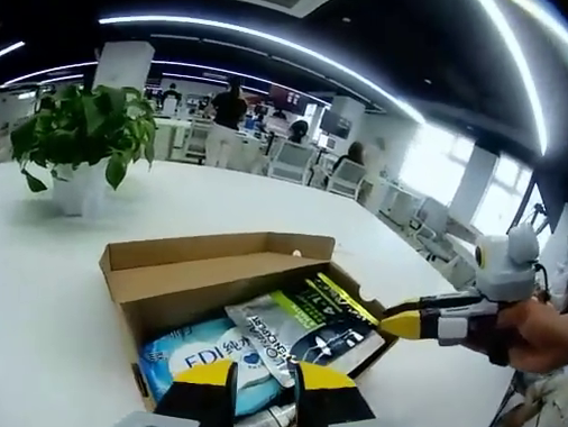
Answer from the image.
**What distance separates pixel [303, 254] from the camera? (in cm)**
Roughly 39 centimeters

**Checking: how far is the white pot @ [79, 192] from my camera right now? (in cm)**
Roughly 36 centimeters

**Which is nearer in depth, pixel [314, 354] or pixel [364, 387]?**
Pixel [314, 354]

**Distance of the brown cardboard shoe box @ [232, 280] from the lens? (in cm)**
Roughly 24 centimeters

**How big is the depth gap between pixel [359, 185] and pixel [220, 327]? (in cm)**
Roughly 288 centimeters

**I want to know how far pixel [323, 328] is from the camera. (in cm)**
Roughly 24 centimeters

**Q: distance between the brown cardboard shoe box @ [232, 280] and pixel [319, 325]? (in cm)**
Roughly 11 centimeters

